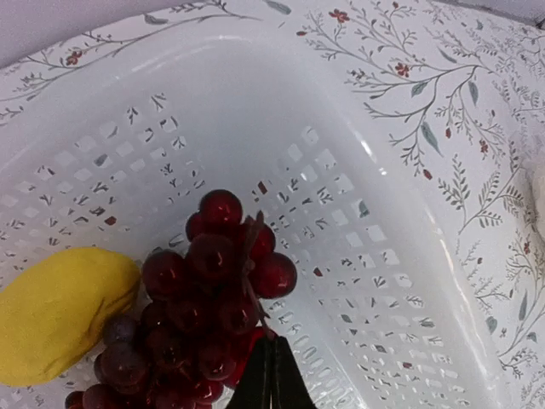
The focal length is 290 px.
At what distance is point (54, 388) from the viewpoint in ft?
0.455

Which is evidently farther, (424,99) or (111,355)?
(424,99)

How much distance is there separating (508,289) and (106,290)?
0.310m

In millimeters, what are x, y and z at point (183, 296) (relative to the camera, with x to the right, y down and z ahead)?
(-37, 40, 115)

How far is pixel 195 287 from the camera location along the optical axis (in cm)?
11.7

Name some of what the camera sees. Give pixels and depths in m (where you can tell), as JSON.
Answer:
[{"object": "basket", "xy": [409, 281]}, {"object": "lemon", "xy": [60, 312], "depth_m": 0.091}, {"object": "grapes", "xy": [203, 316], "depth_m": 0.112}]

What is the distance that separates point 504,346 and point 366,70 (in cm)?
28.6

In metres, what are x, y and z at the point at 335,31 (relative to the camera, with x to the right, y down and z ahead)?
(0.058, -0.147, 0.219)

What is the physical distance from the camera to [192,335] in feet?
0.368

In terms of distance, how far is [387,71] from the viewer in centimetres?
21.8

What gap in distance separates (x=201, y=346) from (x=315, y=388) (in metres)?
0.104

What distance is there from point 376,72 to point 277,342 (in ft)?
0.722

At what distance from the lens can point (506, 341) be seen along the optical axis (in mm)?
190

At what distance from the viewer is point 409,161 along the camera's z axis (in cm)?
20.5

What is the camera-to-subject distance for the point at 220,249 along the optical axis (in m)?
0.112

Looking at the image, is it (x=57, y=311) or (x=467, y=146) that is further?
(x=467, y=146)

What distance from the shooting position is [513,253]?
206 millimetres
